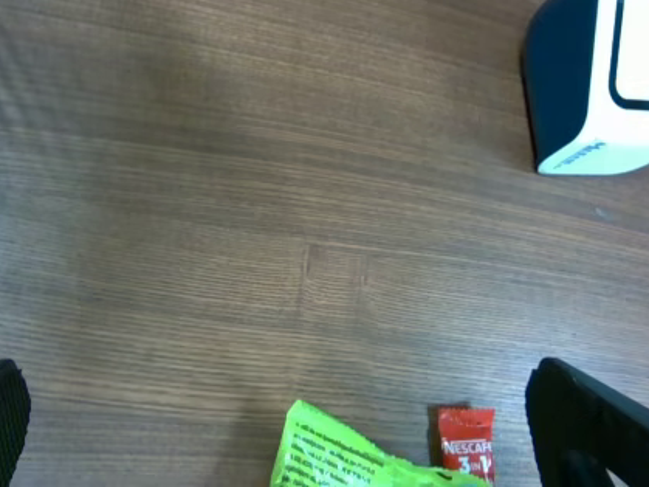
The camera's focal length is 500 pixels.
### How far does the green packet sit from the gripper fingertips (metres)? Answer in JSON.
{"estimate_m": 0.176}

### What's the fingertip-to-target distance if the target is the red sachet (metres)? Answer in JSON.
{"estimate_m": 0.238}

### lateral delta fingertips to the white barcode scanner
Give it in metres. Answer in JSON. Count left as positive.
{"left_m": -0.196}

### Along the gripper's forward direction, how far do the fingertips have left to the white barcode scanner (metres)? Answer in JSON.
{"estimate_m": 0.232}

